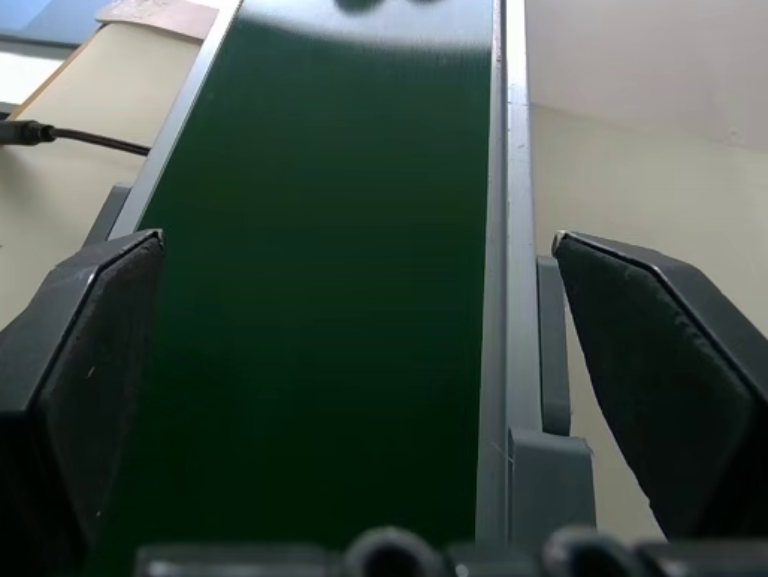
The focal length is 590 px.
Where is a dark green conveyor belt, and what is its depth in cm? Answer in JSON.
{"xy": [339, 446], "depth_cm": 10.5}
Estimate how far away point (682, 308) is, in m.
0.07
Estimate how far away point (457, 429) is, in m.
0.11
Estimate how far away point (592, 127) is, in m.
0.22
